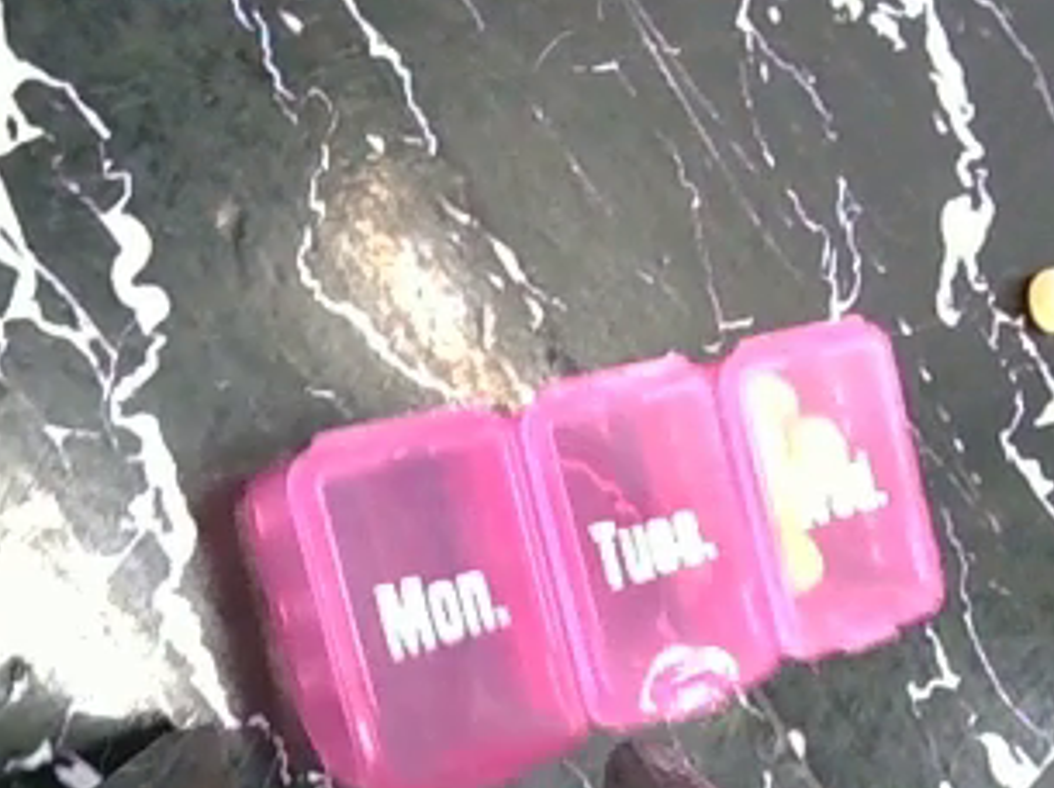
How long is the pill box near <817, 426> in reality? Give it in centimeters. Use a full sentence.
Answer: In real life, the pill box near <817, 426> is about 4.0 cm long.
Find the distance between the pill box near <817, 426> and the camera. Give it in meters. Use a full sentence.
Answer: Measured from the camera, the pill box near <817, 426> is 0.164 m away.
